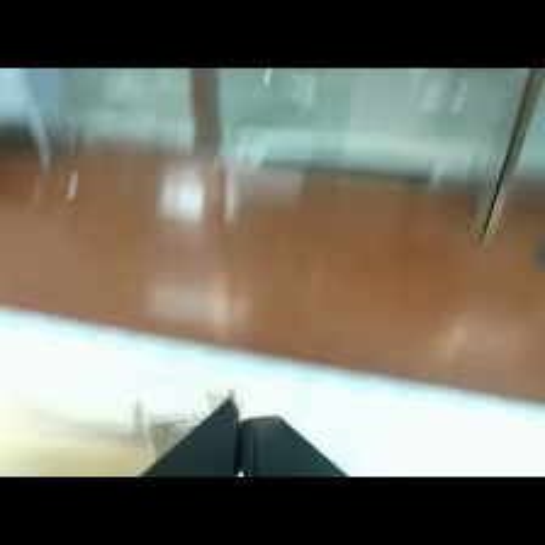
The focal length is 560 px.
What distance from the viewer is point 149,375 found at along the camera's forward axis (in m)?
0.925

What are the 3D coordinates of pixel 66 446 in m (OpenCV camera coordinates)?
(-0.251, 0.213, 0.825)

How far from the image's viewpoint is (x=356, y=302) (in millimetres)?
1043

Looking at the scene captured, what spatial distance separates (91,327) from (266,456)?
915mm

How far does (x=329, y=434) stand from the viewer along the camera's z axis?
83.1cm

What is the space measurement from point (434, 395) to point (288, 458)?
2.635ft

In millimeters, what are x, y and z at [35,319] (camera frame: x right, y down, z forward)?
(-374, 32, 1038)

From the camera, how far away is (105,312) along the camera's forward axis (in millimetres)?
1047

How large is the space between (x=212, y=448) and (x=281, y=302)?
90.9 cm

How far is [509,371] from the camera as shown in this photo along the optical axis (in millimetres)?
910

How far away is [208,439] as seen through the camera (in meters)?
0.153

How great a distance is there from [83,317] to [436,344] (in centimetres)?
63.5

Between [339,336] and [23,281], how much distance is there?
2.087 ft

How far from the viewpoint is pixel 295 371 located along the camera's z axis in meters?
0.926

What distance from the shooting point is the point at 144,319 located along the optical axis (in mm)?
1031

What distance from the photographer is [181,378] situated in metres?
0.921

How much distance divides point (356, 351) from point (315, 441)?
200mm

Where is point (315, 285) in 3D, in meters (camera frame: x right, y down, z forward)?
(0.153, -0.033, 1.084)
